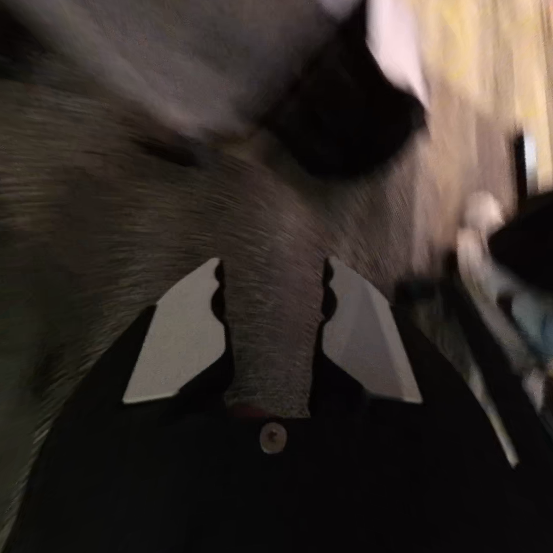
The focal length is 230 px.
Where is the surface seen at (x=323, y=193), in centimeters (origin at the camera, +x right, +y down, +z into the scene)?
(8.8, -15.7, 44.0)

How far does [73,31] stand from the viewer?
136 millimetres

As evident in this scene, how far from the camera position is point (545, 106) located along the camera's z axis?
0.918 metres

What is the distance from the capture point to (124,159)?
12.06 inches

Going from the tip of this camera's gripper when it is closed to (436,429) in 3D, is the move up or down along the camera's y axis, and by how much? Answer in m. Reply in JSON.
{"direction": "down", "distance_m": 0.045}

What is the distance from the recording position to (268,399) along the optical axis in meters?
0.347

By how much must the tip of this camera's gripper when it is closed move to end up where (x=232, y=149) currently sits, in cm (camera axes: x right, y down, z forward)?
(-7.0, -19.6, 23.3)

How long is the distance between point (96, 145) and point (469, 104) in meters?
0.958

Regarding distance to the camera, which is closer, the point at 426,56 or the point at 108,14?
the point at 108,14

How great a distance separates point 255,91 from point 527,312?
57.8 cm

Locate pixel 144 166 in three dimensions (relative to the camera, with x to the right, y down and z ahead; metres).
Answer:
(-0.180, -0.150, 0.316)

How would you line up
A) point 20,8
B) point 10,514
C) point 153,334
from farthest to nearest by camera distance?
point 20,8, point 10,514, point 153,334

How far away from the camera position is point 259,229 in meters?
0.377

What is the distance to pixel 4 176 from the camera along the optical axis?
0.844 ft

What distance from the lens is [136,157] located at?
0.312 m

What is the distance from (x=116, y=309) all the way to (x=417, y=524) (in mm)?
329

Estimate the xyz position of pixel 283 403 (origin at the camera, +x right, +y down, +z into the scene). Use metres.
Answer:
(0.011, 0.195, 0.355)

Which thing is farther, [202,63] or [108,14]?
[202,63]

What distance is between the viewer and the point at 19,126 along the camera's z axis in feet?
0.878

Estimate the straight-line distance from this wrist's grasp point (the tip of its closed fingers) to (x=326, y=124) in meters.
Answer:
0.337

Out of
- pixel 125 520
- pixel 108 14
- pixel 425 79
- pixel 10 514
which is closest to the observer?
pixel 125 520

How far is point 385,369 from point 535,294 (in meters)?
0.561

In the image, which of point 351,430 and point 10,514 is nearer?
point 351,430

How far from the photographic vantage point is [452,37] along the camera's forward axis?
0.693 meters

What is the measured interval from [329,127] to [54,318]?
45.4 cm

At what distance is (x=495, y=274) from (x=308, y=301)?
15.19 inches

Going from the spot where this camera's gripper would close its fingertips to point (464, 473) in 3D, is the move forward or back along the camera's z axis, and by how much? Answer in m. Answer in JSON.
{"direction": "back", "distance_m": 0.096}
